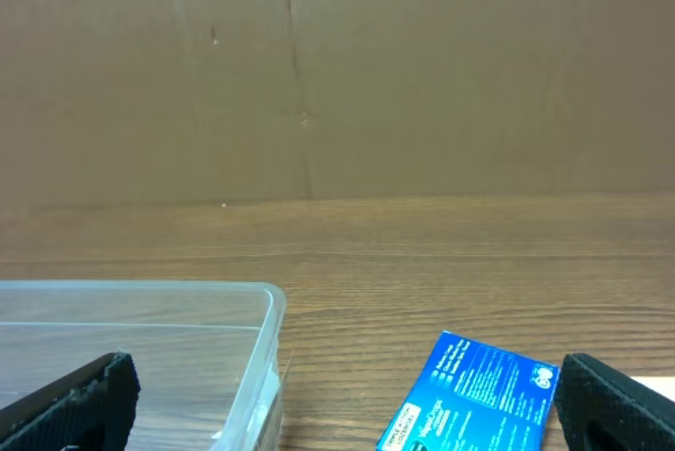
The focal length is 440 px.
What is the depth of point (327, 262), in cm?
48.6
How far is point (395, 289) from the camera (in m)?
0.43
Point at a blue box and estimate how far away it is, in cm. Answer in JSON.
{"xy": [470, 420], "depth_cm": 25.9}
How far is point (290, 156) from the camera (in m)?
0.62
